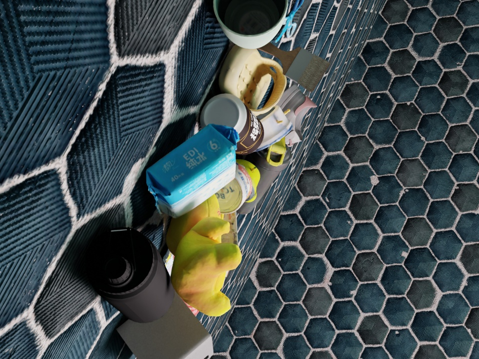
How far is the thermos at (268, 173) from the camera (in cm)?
103.3
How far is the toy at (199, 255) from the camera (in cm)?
66.9
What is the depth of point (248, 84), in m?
0.731
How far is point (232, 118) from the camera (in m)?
0.680
